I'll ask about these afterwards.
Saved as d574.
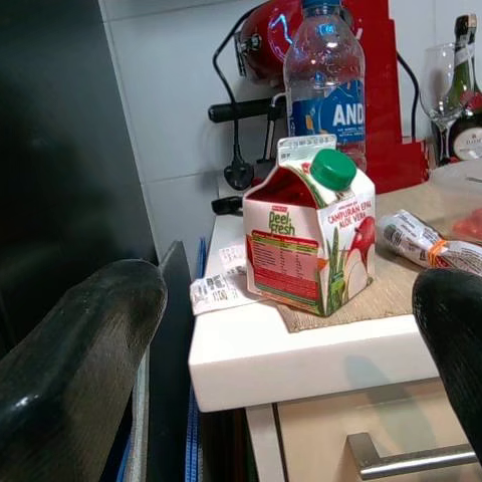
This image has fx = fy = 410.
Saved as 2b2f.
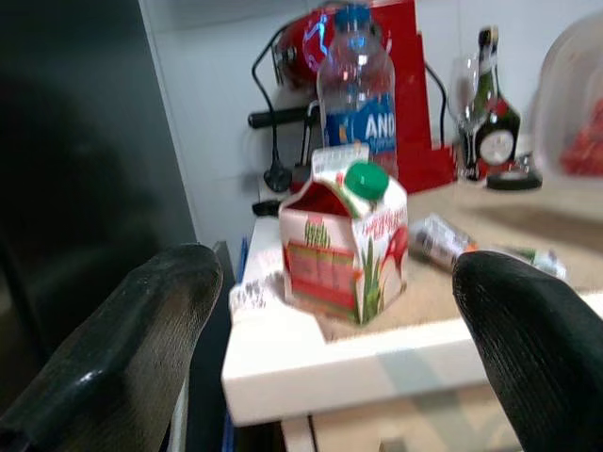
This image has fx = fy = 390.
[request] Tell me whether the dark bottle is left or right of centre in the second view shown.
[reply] right
